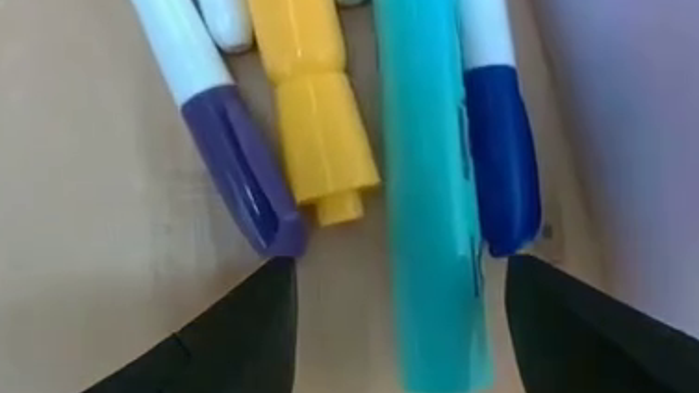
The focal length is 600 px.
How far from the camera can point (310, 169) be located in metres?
0.115

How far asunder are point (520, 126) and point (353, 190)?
0.113 feet

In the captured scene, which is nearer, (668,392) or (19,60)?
(668,392)

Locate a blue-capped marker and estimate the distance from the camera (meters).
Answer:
[492,97], 0.115 meters

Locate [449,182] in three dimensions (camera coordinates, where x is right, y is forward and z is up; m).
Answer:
(0.018, 0.110, 0.003)

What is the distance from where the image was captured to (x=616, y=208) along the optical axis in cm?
12.4

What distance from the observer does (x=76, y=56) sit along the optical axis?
126mm

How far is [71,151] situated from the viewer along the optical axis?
0.125 m

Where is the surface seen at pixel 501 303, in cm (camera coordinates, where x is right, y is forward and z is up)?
(3.2, 12.6, -2.2)

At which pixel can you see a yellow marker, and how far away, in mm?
[295, 32], 115 mm

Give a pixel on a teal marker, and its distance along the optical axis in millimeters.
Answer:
[425,134], 111 millimeters

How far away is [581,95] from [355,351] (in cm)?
7.2

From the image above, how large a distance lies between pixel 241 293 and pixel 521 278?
4.6 centimetres

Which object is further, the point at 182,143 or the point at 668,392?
the point at 182,143

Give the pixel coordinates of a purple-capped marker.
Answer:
[204, 89]

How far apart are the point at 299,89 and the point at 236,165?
19 millimetres

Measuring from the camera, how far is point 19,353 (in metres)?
0.121

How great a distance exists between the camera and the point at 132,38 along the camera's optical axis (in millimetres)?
127

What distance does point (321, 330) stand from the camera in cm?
12.4

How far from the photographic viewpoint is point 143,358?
68 mm
